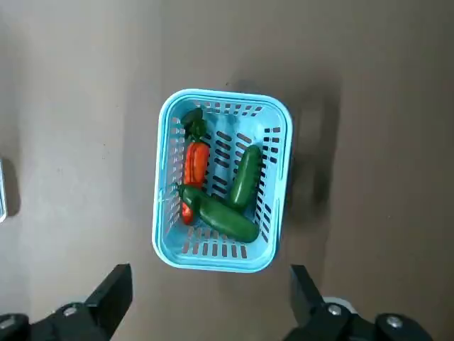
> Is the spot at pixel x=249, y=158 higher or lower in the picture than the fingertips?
higher
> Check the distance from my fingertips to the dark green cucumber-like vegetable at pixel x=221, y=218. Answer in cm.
34.5 cm
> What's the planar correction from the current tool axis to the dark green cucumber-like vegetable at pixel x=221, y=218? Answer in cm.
0.4 cm left, 7.0 cm down
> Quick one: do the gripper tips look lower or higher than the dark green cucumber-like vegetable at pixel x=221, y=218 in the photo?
lower
